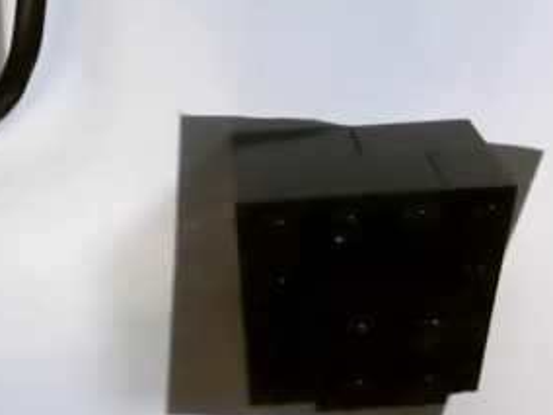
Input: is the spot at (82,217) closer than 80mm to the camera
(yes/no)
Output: no
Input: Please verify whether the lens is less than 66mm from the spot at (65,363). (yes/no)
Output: no
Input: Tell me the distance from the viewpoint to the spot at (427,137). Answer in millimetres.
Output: approximately 95mm
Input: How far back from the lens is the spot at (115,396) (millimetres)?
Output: approximately 116mm
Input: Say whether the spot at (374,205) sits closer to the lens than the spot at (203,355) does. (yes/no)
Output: yes
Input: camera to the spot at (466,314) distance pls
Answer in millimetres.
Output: approximately 87mm
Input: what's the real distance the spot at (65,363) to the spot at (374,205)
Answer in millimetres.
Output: approximately 59mm
